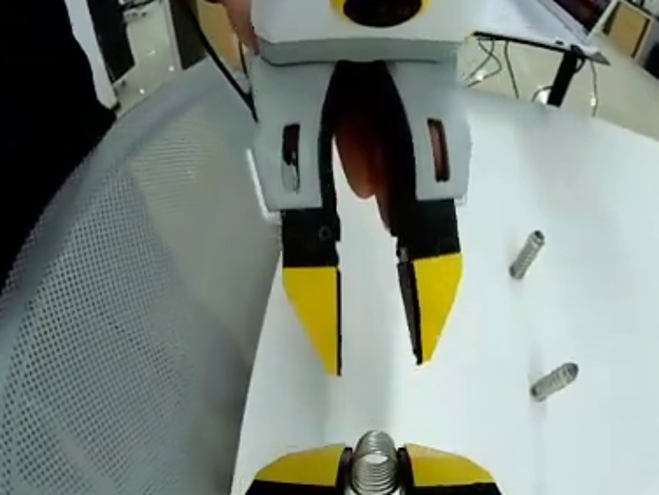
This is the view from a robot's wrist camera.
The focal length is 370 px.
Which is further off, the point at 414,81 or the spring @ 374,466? point at 414,81
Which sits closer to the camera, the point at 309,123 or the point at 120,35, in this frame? point at 309,123
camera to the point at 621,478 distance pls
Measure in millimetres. 191
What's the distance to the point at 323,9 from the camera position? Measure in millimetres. 93
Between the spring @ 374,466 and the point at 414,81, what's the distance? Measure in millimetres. 139
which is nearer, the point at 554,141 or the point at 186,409 point at 186,409
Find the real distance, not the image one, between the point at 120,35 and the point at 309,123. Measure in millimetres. 3112
